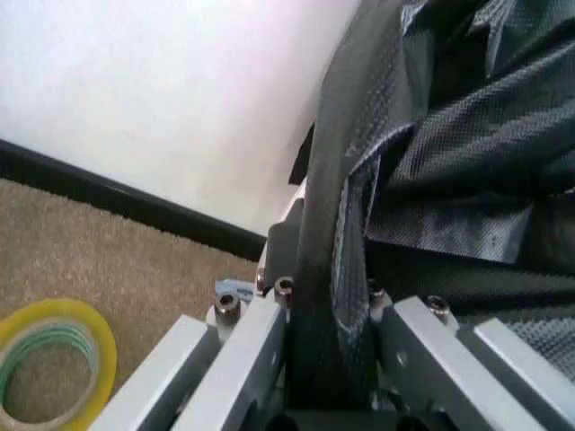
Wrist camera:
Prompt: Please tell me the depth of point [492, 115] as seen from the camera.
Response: 0.136 m.

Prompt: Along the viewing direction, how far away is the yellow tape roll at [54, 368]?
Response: 0.328 m.

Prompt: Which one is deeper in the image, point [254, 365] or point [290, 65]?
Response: Point [290, 65].

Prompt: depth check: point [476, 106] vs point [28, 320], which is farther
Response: Point [28, 320].

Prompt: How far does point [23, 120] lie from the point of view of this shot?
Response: 0.345 m.

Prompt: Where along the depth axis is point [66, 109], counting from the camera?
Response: 0.341 m.

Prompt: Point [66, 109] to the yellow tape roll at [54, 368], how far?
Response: 0.225 m.

